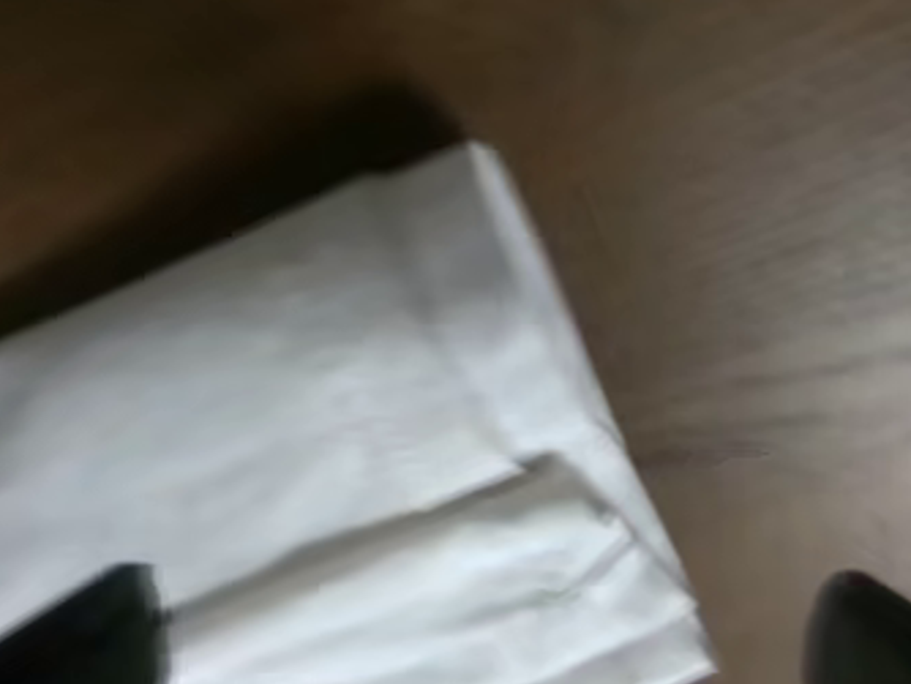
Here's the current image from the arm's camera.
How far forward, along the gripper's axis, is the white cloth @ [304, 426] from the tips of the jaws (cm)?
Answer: 6.8 centimeters
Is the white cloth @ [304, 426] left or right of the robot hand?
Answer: Left
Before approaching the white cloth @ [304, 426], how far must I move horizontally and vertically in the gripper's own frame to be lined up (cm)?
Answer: 3.4 centimeters to the left, 2.1 centimeters down
